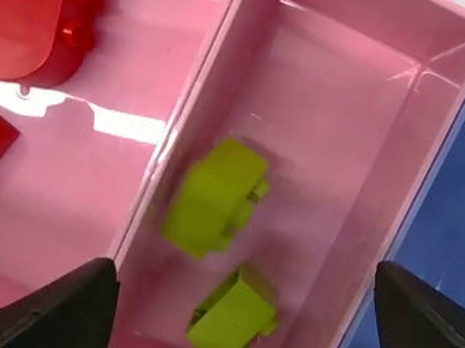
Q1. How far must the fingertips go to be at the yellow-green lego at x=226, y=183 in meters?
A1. about 0.054 m

